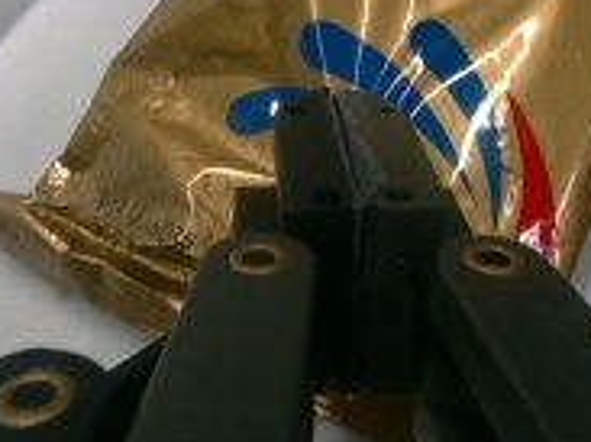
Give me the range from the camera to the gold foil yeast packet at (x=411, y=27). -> 4.1 inches
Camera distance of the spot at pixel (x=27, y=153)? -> 5.5 inches
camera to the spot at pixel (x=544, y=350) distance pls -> 2.5 inches
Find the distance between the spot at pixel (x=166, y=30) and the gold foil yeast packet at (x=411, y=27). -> 1.5 inches
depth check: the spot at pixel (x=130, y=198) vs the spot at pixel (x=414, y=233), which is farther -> the spot at pixel (x=130, y=198)
